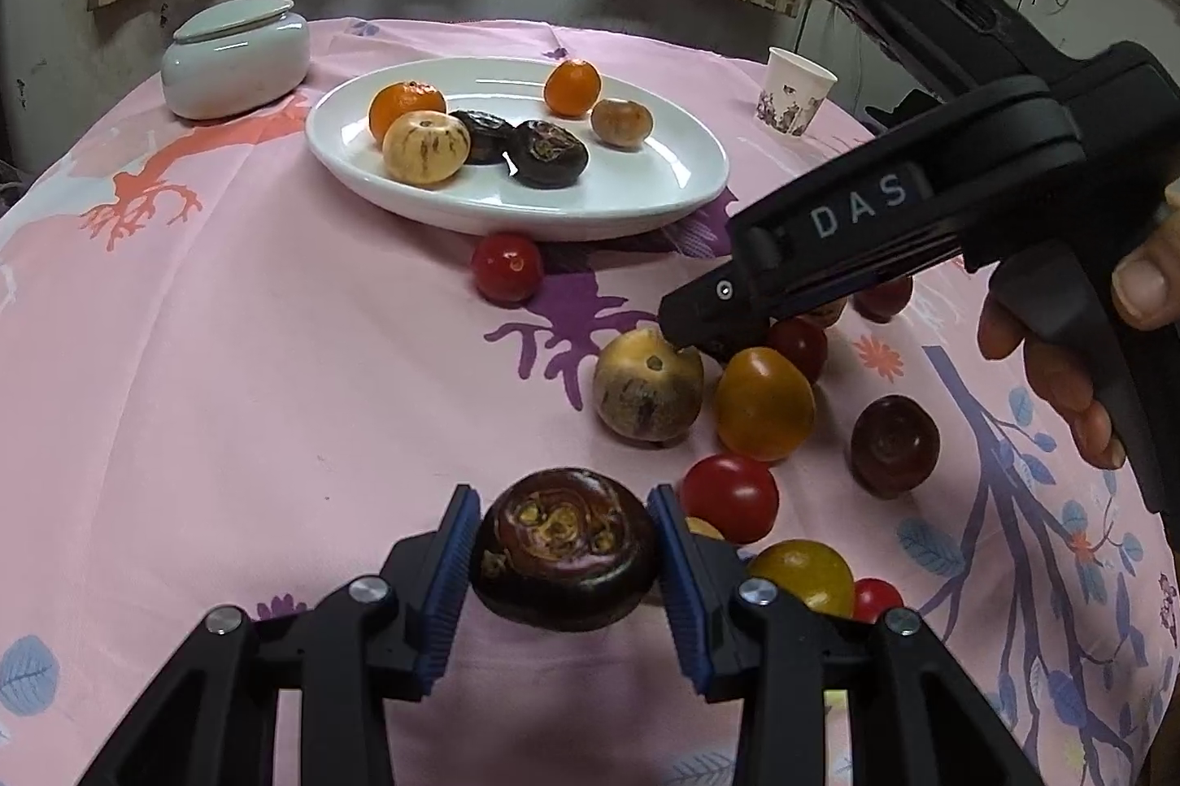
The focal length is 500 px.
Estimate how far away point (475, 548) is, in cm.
10.4
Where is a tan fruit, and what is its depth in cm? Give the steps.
Location: (649, 390)
Edges: (640, 441), (656, 329)
Apparent size = √((656 − 640)² + (441 − 329)²) = 113 px
Physical size ≈ 3.9 cm
Depth = focal length × physical size / apparent size = 500 × 3.9 / 113 = 17.3 cm
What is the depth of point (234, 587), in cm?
11.3
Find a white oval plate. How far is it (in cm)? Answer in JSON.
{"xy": [626, 192], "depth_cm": 27.6}
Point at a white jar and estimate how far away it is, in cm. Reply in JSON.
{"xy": [237, 56], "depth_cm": 26.3}
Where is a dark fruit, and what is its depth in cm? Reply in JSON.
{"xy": [563, 555], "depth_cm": 9.7}
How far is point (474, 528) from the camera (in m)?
0.108
